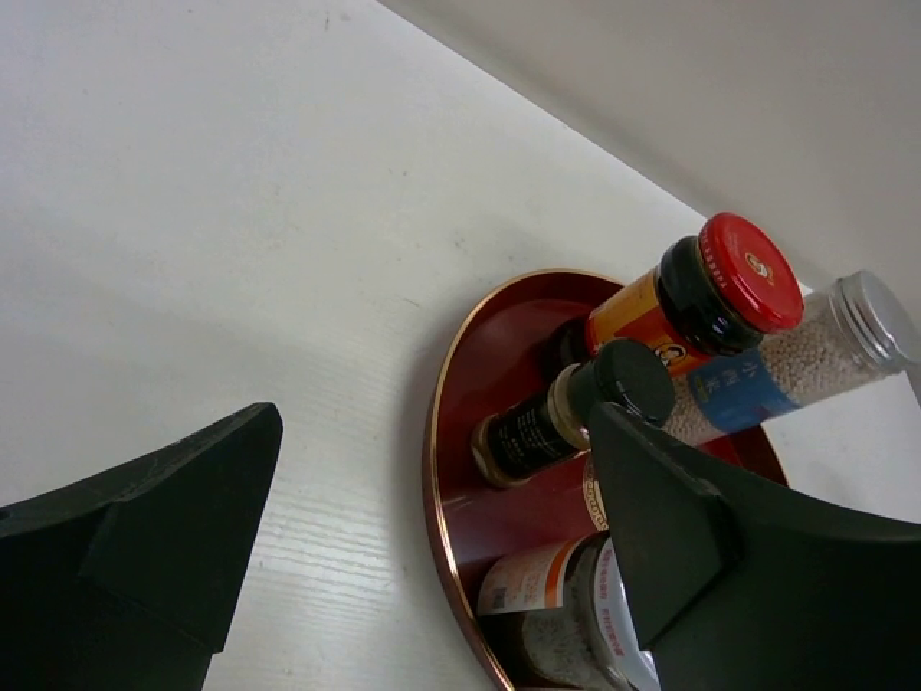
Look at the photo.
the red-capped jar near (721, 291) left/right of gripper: Right.
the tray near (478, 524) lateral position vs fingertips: Right by 2 cm.
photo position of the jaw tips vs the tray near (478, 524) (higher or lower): Higher.
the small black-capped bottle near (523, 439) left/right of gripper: Right.
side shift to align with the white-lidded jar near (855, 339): Right by 21 cm.
